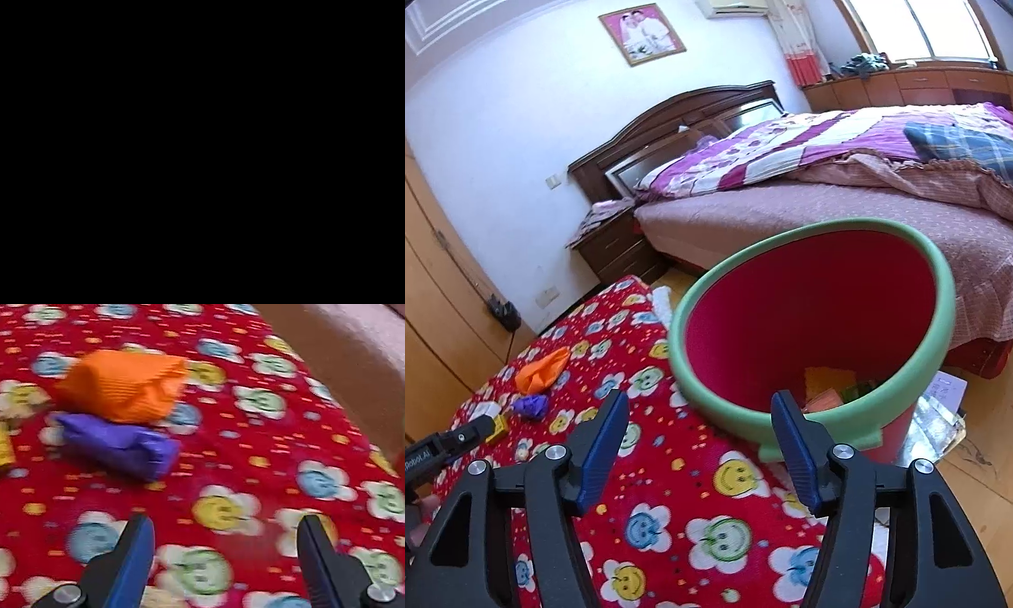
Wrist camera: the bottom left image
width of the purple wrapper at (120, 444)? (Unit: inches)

About 1.0 inches.

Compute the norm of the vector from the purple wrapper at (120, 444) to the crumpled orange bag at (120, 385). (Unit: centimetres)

About 3.8 centimetres.

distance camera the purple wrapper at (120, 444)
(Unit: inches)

About 8.1 inches.

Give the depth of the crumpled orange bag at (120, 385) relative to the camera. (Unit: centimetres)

About 21.9 centimetres.

